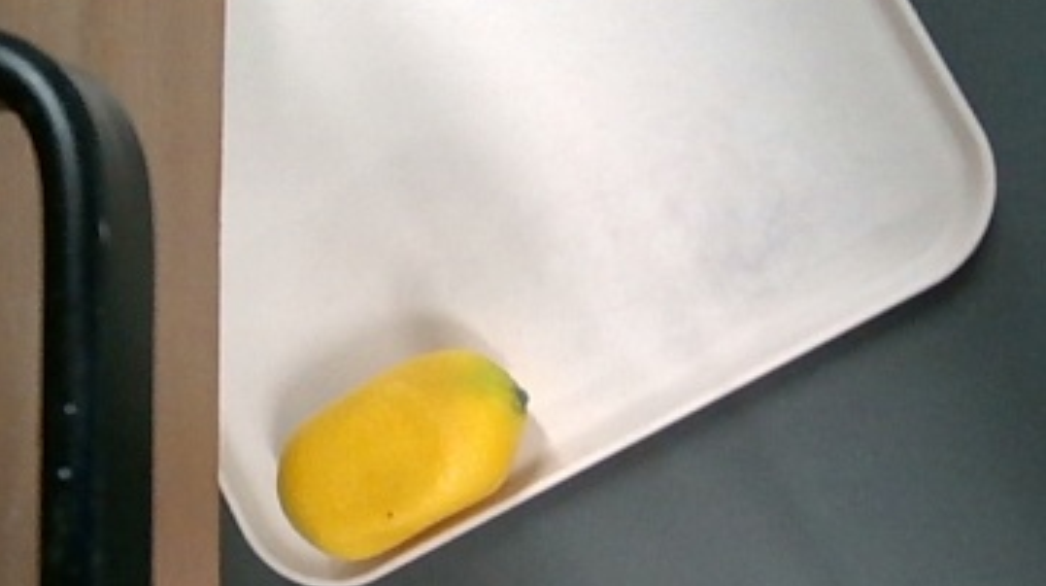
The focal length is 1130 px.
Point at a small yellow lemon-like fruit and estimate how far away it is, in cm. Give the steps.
Location: (403, 453)
Opposite edges: (286, 517), (520, 391)
Span in pixels = sqrt((520 - 286)^2 + (517 - 391)^2) = 266 px
Actual span: about 8.2 cm
Distance = focal length * actual span / span in pixels = 1130 * 8.2 / 266 = 34.8 cm
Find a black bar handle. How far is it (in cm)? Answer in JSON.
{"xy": [100, 523], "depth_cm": 11.2}
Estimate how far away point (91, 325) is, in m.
0.113
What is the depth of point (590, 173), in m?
0.368
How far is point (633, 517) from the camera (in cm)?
36.9
